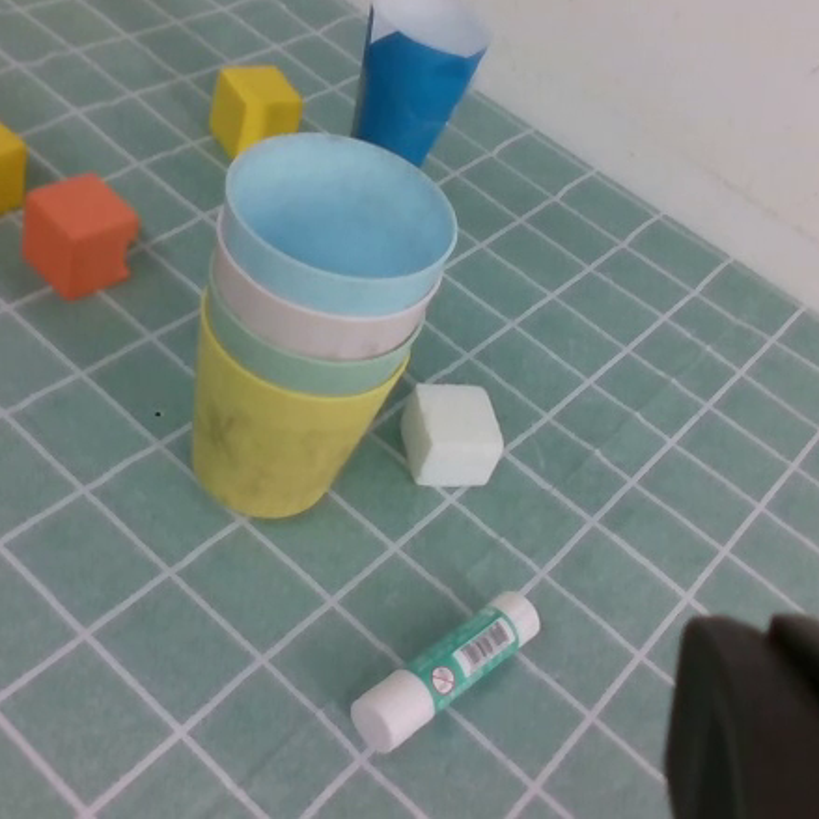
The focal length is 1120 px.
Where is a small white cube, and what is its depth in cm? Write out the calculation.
Position in the image: (452, 435)
Edges: (452, 385), (452, 485)
Span in the image = 485 - 385 = 100 px
Real span ≈ 4.6 cm
Depth = focal length · real span / span in the image = 1120 · 4.6 / 100 = 51.5 cm
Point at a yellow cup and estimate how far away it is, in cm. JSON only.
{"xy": [273, 446], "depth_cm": 44.1}
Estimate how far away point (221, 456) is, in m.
0.458
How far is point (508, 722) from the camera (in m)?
0.442
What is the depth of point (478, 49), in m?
0.522
